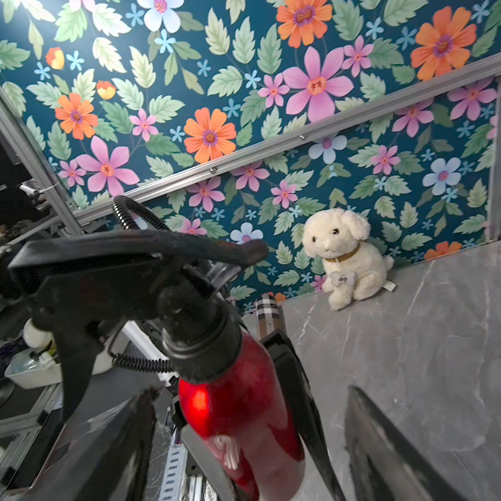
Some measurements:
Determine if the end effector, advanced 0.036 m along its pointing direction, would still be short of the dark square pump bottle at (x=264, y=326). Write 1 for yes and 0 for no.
There isn't a dark square pump bottle in this view.
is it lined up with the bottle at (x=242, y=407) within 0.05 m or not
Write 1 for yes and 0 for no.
1
